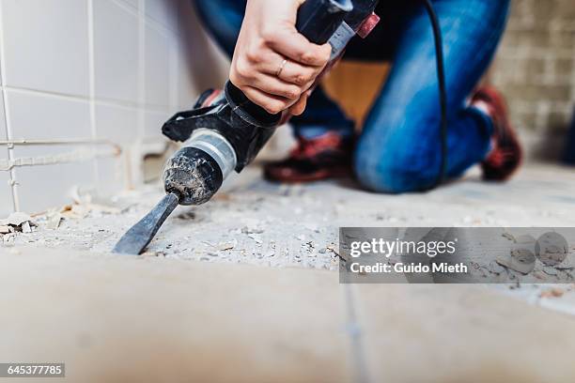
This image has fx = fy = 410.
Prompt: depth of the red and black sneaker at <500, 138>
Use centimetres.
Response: 88.3

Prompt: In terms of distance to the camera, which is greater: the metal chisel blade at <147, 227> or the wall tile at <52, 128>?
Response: wall tile

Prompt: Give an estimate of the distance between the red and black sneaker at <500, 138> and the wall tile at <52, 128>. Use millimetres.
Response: 837

